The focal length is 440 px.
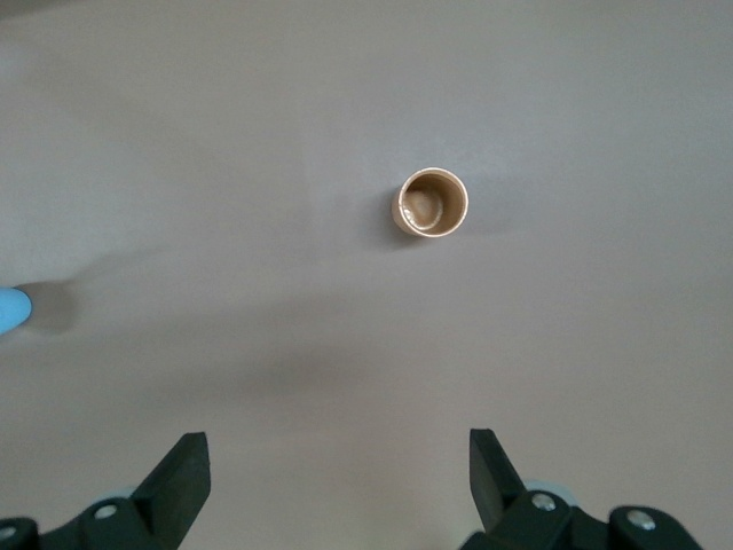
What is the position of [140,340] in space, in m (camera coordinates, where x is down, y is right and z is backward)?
(0.097, -0.347, -0.667)

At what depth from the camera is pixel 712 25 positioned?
610 mm

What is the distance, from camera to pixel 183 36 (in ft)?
2.021

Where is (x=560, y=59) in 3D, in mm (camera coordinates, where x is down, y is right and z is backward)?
(-306, 268, -616)

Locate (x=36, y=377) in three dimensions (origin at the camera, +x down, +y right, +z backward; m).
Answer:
(0.155, -0.512, -0.674)

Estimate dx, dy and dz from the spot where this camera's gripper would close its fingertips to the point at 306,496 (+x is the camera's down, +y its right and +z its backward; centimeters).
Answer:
(28.7, -8.9, -53.0)

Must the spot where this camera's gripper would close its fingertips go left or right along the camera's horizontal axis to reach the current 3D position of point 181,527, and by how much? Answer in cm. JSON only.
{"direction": "left", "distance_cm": 4.3}

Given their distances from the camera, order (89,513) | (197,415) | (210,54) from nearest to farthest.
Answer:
(89,513) < (210,54) < (197,415)

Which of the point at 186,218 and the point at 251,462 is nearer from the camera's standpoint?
the point at 186,218

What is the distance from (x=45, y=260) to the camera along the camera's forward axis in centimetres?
65.3

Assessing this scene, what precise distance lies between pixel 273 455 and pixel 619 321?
565 millimetres

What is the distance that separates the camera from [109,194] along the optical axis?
64.2 cm

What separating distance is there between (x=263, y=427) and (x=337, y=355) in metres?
0.162

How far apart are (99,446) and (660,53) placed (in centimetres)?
101.4

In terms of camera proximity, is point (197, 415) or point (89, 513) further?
point (197, 415)

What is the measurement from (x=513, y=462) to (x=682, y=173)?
49.5 centimetres

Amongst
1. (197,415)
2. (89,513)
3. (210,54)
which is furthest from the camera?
(197,415)

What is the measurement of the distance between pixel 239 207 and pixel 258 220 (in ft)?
0.105

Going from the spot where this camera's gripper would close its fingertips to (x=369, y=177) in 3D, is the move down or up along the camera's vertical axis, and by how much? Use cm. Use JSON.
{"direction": "up", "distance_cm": 20.3}

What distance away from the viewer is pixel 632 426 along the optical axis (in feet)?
2.222

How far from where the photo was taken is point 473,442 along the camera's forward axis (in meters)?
0.153

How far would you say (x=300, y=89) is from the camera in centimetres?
62.4

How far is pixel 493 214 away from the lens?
643mm

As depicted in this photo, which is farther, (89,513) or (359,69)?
(359,69)

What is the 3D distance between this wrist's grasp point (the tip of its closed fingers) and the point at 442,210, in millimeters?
492

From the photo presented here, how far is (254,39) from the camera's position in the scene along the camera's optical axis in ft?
2.022

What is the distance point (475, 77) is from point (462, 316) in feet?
1.124
